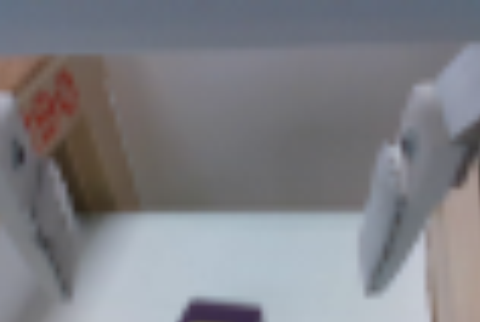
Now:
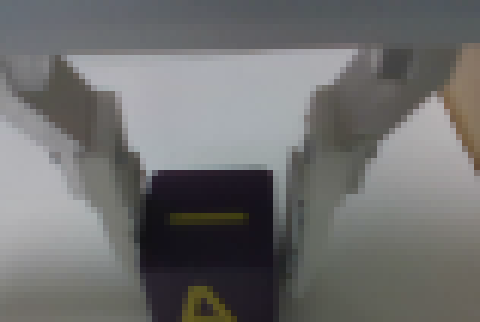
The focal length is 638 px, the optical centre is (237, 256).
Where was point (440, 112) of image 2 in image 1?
[423, 286]
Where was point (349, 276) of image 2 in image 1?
out of view
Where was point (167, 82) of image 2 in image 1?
[243, 241]
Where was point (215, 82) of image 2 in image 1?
[275, 244]
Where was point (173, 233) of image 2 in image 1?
out of view
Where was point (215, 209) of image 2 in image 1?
out of view
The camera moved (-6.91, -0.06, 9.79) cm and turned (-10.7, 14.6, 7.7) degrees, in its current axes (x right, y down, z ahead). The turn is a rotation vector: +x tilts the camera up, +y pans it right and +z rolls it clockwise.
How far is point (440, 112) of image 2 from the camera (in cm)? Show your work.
Same point in image 1: (423, 286)
Lens distortion: small
Without the rotation = (423, 286) rotated by (10.7, -14.6, -7.7) degrees = (251, 153)
Shift in x = 251 - 440 = -189 px
Pixels from centre = 251 - 237 = 14 px
Depth = (focal length · move right - pixels from centre · move ahead) / shift = (638 · (-6.91) - 14 · 9.79) / (-189) = (-4408.58 - 137.06) / (-189) = -4545.64 / (-189) = 24.1 cm
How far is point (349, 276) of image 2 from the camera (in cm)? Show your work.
Same point in image 1: out of view, so can't triangulate
Depth by eye ≈ 19.7 cm
